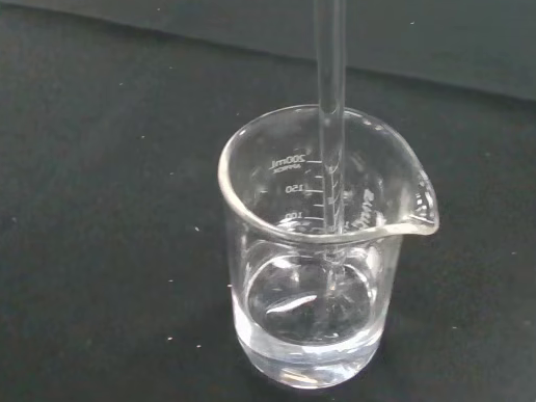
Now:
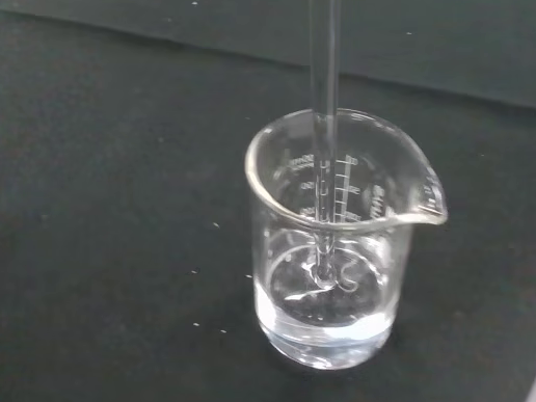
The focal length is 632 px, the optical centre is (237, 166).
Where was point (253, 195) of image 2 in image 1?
[225, 203]
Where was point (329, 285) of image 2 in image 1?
[313, 298]
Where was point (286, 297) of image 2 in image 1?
[264, 312]
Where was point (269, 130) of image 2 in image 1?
[244, 130]
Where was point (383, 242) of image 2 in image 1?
[373, 252]
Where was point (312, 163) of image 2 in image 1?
[297, 164]
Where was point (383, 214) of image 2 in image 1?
[373, 220]
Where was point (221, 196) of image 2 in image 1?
[204, 198]
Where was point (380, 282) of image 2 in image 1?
[370, 294]
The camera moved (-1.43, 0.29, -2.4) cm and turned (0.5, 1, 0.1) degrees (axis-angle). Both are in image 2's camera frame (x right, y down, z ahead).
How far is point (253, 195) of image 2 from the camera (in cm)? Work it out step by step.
In image 1: (225, 203)
Lens distortion: small
With the camera's turn undone = (225, 203) rotated by (-0.5, -1, -0.1) degrees = (214, 209)
Parallax in x = 214 - 253 = -39 px
Pixels from centre = 214 - 237 = -23 px
Depth = (focal length · move right - pixels from centre · move ahead) / parallax = (632 · (-1.43) - (-23) · (-2.4)) / (-39) = (-903.76 - 55.2) / (-39) = -958.96 / (-39) = 24.6 cm
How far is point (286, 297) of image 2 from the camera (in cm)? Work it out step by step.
In image 1: (264, 312)
Lens distortion: small
With the camera's turn undone = (264, 312) rotated by (-0.5, -1, -0.1) degrees = (253, 318)
Parallax in x = 253 - 286 = -33 px
Pixels from centre = 253 - 237 = 16 px
Depth = (focal length · move right - pixels from centre · move ahead) / parallax = (632 · (-1.43) - 16 · (-2.4)) / (-33) = (-903.76 - (-38.4)) / (-33) = -865.36 / (-33) = 26.2 cm
